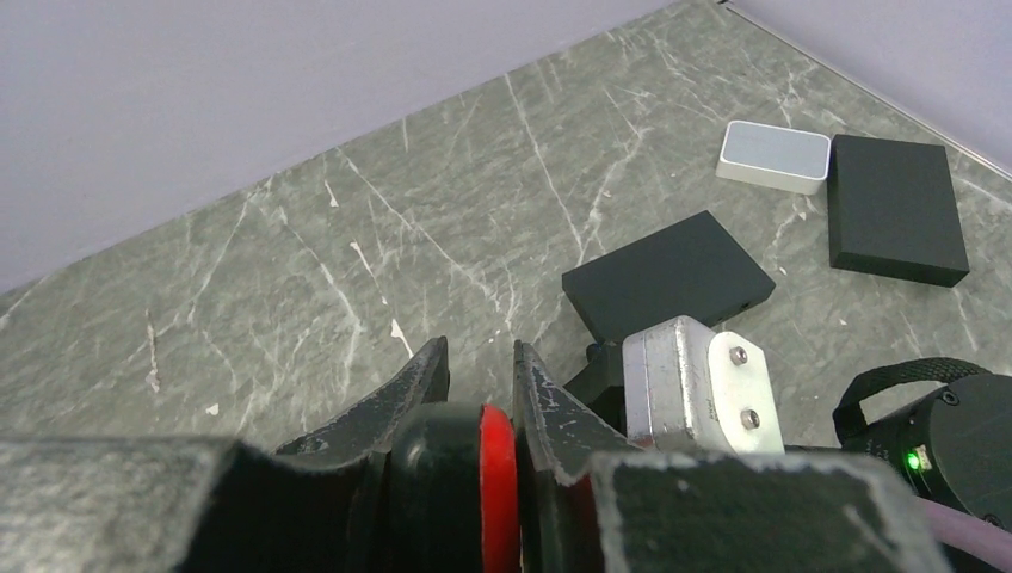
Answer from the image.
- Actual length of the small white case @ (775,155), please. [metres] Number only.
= 0.104
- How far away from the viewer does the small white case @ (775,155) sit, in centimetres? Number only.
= 53.1
